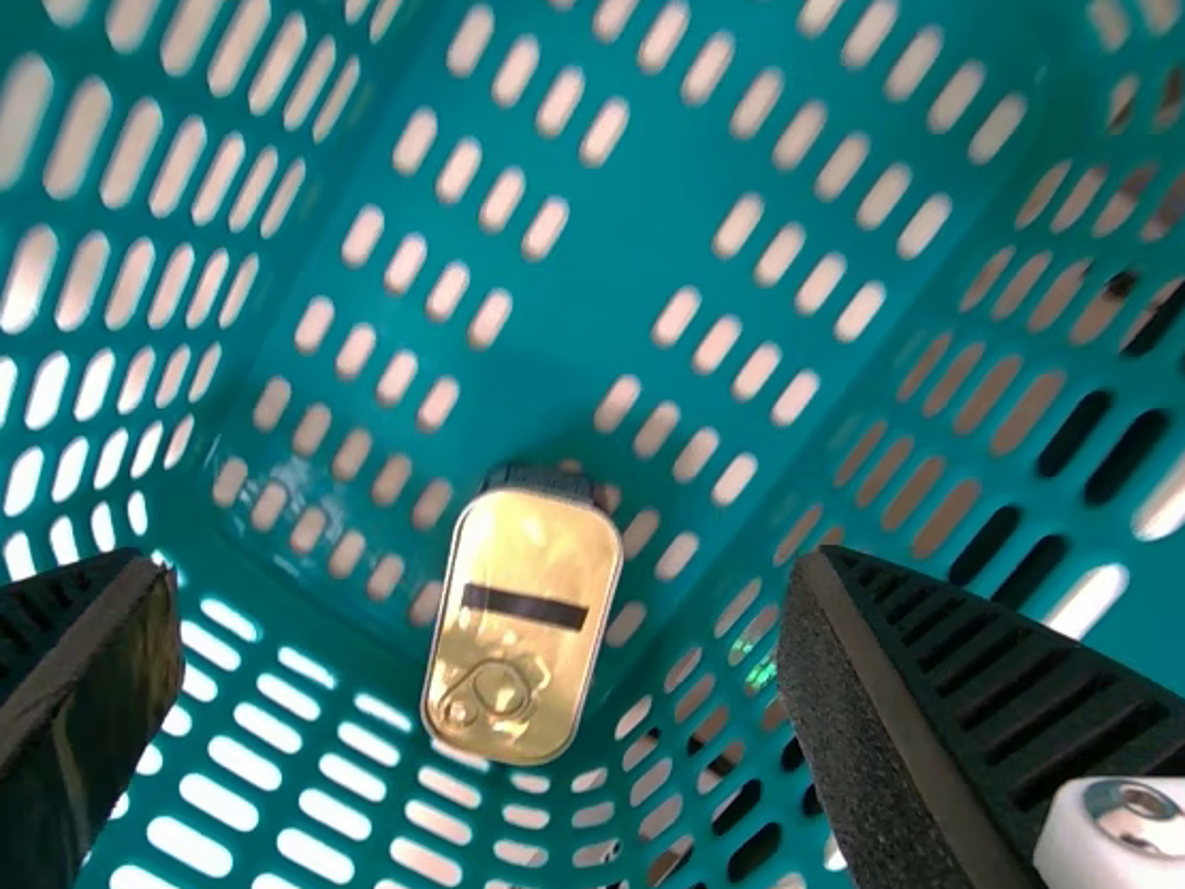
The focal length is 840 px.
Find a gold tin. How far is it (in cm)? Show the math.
Location: (524, 620)
Edges: (484, 760), (557, 470)
Apparent size = √((557 - 484)² + (760 - 470)²) = 299 px
Real size ≈ 10.7 cm
Distance = focal length · real size / apparent size = 840 · 10.7 / 299 = 30.1 cm
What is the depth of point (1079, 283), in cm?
22.0
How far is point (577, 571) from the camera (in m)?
0.276
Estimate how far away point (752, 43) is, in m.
0.271
